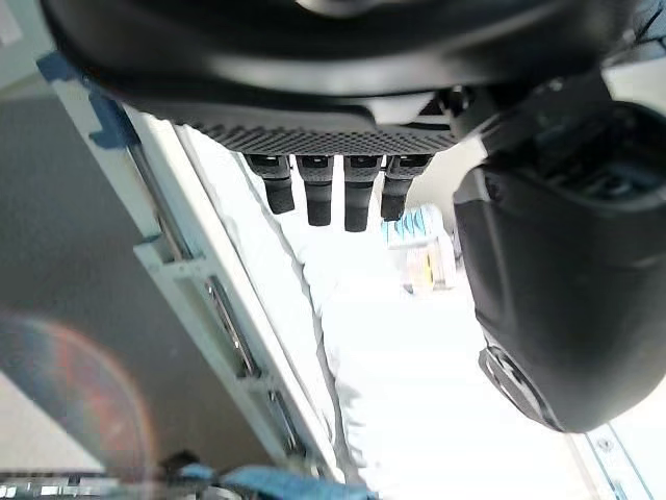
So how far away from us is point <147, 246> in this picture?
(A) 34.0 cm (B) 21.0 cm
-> (A)
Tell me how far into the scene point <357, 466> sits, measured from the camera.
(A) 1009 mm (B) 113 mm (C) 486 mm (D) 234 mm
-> (C)
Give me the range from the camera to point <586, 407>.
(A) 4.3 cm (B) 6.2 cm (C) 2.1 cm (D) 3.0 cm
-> (B)
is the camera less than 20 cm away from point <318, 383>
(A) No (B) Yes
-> (A)
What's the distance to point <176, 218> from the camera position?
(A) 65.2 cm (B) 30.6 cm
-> (B)
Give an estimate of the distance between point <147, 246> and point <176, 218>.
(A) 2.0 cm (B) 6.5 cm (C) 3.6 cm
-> (B)
